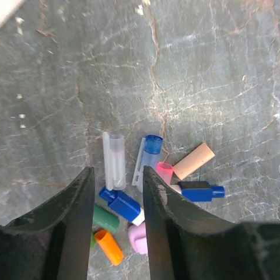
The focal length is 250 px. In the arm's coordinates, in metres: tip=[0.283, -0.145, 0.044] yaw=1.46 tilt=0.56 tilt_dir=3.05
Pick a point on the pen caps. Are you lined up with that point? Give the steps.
Pen caps: at (194, 161)
Going straight down, the gripper lands at: (119, 155)
Offset right in the picture ≈ 0.054 m
Offset up in the picture ≈ -0.007 m
Picture right, in the arm's axes = (cos(yaw), sin(yaw)) = (cos(1.46), sin(1.46)) = (0.111, 0.994)
Picture up, in the arm's axes = (-sin(yaw), cos(yaw)) = (-0.994, 0.111)
Move = offset right · picture right + offset up · picture up = 0.054 · (0.111, 0.994) + (-0.007) · (-0.994, 0.111) = (0.013, 0.053) m
Target = tip + move = (0.283, -0.145) + (0.013, 0.053) = (0.296, -0.092) m
Length of the move = √(0.013² + 0.053²) = 0.055 m
Lined up (within 0.02 m)? 0.055 ≥ 0.02, so no
